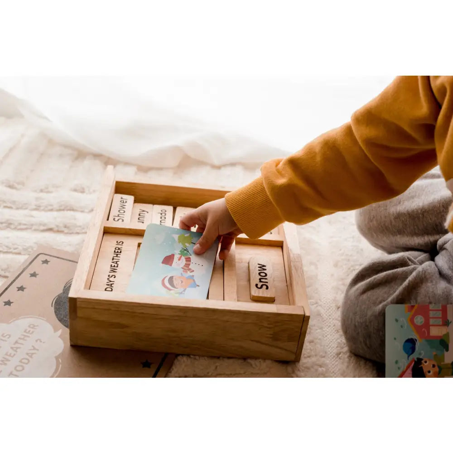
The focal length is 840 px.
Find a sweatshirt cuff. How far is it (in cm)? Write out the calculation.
Position in the image: (253, 209)
Opposite edges: (240, 188), (267, 232)
Apparent span = sqrt((267 - 240)^2 + (232 - 188)^2) = 52 px
Real span: about 5.2 cm
Depth = focal length * real span / apparent span = 840 * 5.2 / 52 = 84.0 cm
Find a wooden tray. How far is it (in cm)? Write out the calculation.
Position in the image: (188, 315)
Opposite edges: (78, 268), (308, 315)
Apparent span = sqrt((308 - 78)^2 + (315 - 268)^2) = 235 px
Real span: about 23.5 cm
Depth = focal length * real span / apparent span = 840 * 23.5 / 235 = 84.0 cm
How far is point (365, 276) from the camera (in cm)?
88.5
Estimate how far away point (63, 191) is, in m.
1.074
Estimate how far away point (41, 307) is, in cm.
89.1
